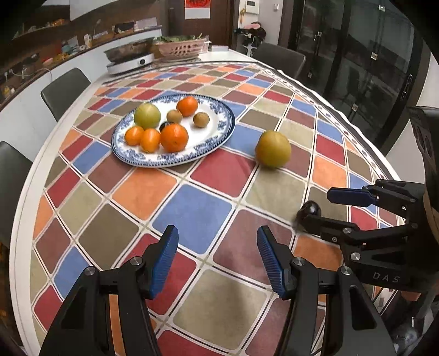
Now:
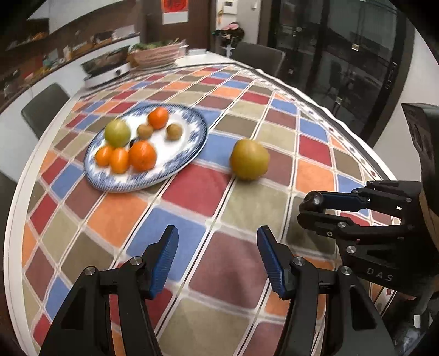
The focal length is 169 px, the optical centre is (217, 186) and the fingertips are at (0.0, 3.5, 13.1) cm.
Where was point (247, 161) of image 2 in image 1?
[272, 150]
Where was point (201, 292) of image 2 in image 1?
[223, 266]
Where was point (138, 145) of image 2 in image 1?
[171, 127]
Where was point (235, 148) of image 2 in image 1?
[261, 138]
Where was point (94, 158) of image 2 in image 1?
[123, 136]
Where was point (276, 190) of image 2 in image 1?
[296, 179]
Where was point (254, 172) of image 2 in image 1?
[278, 160]
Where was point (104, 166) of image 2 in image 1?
[133, 145]
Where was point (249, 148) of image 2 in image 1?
[274, 139]
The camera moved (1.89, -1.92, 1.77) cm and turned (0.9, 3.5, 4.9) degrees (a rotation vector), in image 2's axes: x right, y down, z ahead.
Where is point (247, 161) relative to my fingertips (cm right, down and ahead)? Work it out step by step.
In image 1: (272, 150)
Lens distortion: too large to triangulate
Depth ~ 18.4 cm
Right of the camera = (x - centre x) * depth / focal length = (247 - 217) * 18.4 / 169 = 3.3 cm
Down from the camera = (y - centre y) * depth / focal length = (161 - 186) * 18.4 / 169 = -2.7 cm
From the fingertips = (right, down, depth) - fingertips = (3.3, -2.7, 18.4) - (0.0, 3.5, 13.1) = (3.3, -6.2, 5.3) cm
Is that point where the fingertips would close? no
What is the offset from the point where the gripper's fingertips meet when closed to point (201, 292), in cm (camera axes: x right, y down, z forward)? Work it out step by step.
In image 1: (223, 266)
Lens distortion: too large to triangulate
Depth ~ 13.3 cm
Right of the camera ~ -1.5 cm
Down from the camera ~ 9.8 cm
From the fingertips = (right, down, depth) - fingertips = (-1.5, 9.8, 13.3) - (0.0, 3.5, 13.1) = (-1.5, 6.3, 0.2) cm
Is that point where the fingertips would close? no
